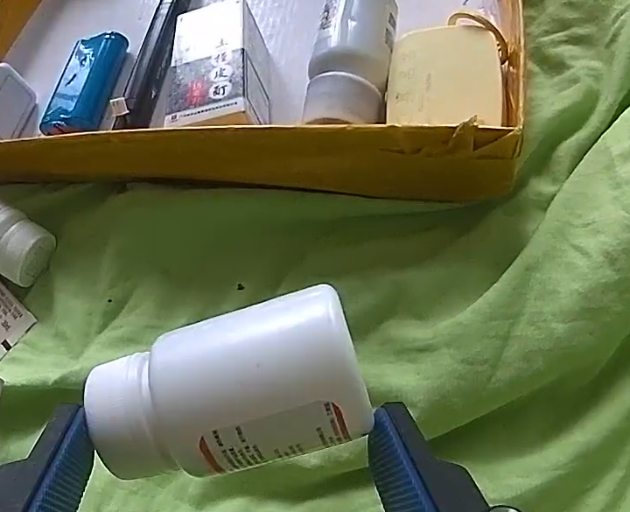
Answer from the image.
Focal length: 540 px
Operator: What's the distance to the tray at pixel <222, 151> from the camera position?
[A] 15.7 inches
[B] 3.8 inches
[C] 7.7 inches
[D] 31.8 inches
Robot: [C] 7.7 inches
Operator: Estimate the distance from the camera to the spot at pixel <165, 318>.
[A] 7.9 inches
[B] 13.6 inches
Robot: [A] 7.9 inches
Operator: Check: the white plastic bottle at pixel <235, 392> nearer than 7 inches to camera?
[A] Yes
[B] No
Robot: [A] Yes
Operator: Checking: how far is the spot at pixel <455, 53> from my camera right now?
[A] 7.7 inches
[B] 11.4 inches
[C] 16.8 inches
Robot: [A] 7.7 inches
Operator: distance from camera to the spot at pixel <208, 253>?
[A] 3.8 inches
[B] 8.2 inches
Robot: [B] 8.2 inches
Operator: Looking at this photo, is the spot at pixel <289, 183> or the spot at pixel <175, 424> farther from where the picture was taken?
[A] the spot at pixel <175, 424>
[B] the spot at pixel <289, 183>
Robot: [B] the spot at pixel <289, 183>
